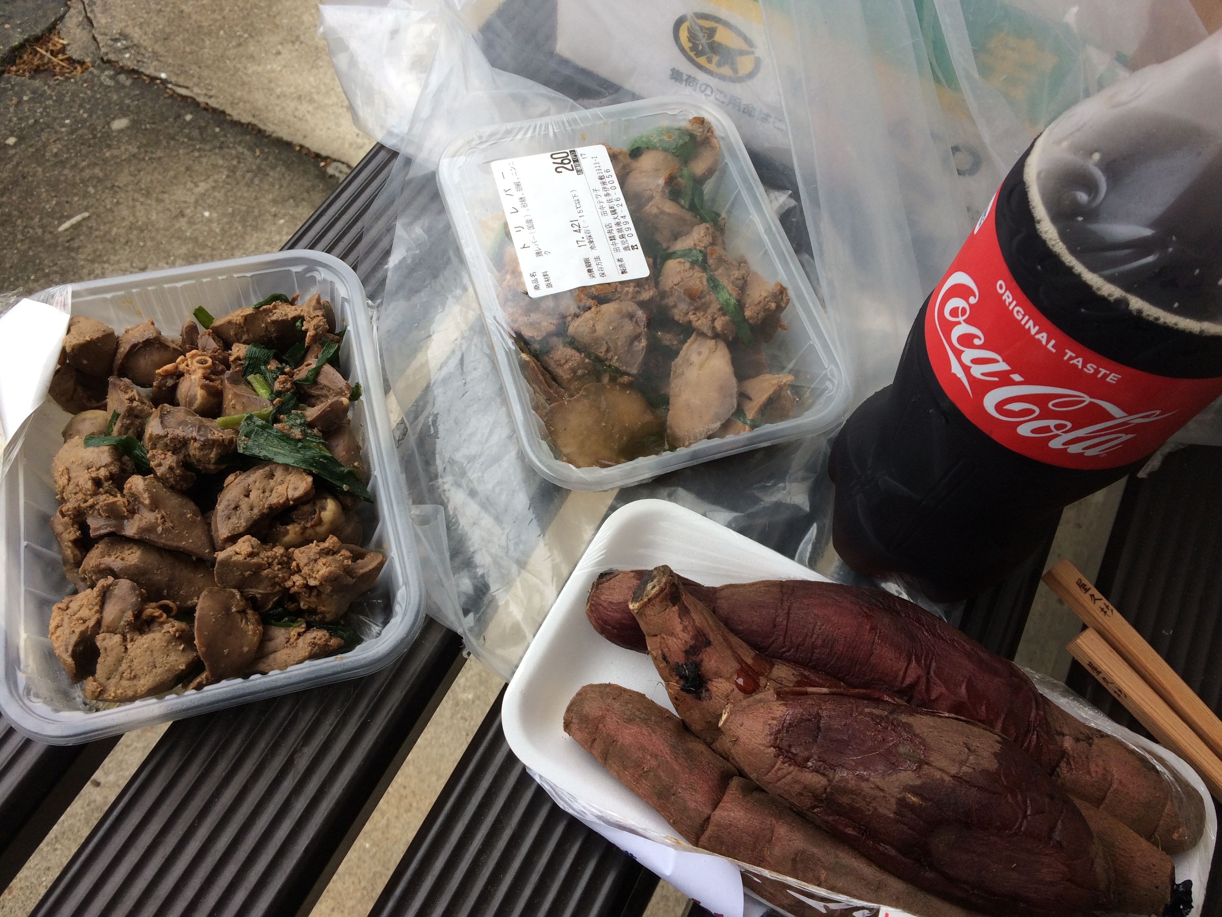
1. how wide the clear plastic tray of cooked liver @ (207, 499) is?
~12.7 cm
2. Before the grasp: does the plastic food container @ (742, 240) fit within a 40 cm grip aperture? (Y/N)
Y
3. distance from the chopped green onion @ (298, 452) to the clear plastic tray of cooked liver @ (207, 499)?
~4.1 cm
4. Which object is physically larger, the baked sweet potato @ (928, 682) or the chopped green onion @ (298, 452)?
The baked sweet potato
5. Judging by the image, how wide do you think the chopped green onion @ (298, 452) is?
~1.4 cm
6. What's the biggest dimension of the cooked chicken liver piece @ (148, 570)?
~4.2 cm
